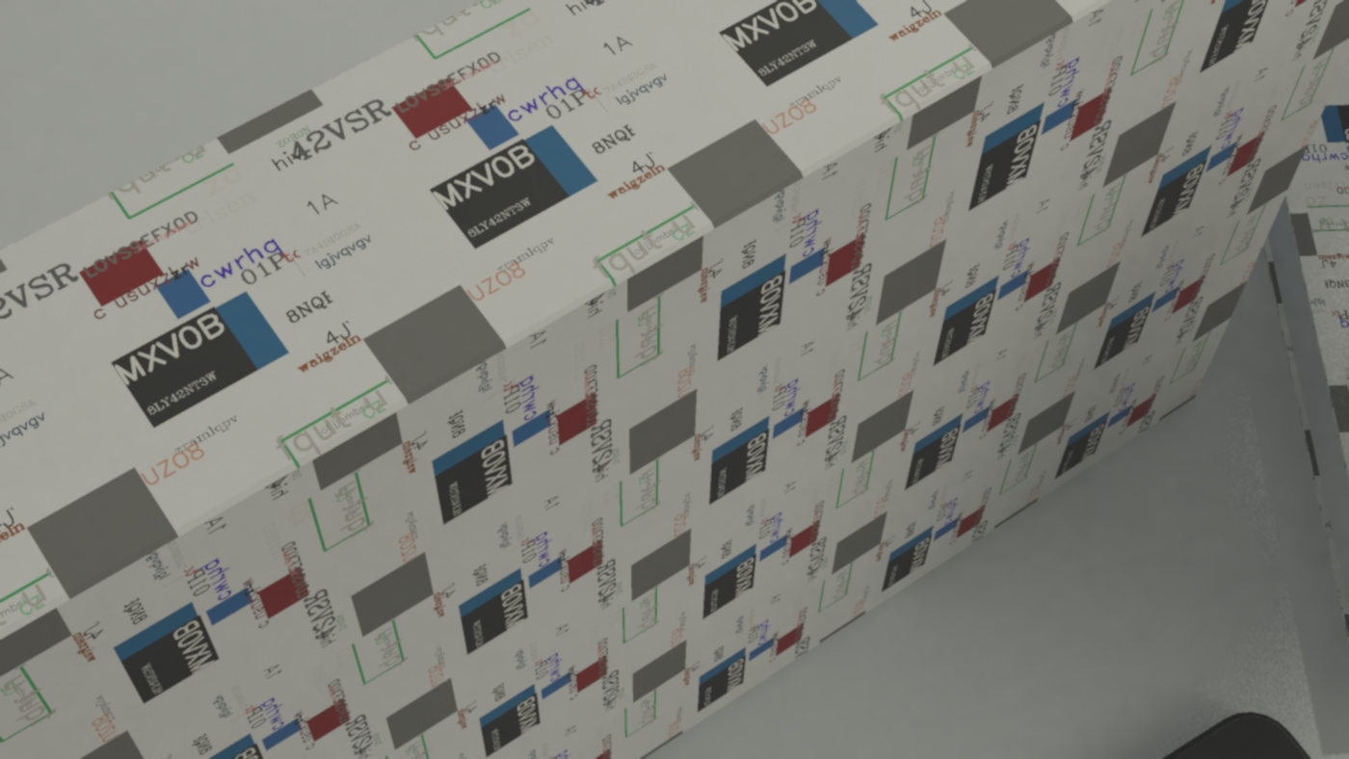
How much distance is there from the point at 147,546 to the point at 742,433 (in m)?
0.127

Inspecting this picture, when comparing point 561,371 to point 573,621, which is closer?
point 561,371

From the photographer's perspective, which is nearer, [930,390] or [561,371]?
[561,371]

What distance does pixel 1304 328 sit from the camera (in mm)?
549

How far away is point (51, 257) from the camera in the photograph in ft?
1.050

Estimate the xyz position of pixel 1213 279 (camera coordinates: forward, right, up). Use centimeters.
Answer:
(48.8, 12.1, 2.2)

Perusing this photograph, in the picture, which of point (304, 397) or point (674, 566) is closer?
point (304, 397)

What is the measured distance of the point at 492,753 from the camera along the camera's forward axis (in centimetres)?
43.9

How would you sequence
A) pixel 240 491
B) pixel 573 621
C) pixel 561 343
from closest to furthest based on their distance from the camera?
pixel 240 491 < pixel 561 343 < pixel 573 621

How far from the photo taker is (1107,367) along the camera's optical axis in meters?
0.490

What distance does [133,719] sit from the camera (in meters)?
0.332

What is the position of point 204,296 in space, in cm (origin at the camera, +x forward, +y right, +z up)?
(31.7, -6.9, 1.2)

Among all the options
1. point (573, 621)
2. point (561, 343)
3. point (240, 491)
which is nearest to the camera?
point (240, 491)

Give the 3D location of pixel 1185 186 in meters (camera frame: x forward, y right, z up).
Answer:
(0.432, 0.102, 0.039)

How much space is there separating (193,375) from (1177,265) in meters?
0.237

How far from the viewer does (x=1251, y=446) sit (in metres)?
0.546

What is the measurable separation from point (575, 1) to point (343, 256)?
5.9 centimetres

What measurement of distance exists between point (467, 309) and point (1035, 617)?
0.246 meters

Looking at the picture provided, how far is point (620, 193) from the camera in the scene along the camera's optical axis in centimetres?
32.7

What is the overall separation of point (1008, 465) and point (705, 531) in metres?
0.111

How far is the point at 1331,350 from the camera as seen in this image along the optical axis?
0.533 m

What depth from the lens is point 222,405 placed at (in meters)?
0.308

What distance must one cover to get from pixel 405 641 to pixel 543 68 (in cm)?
10.2
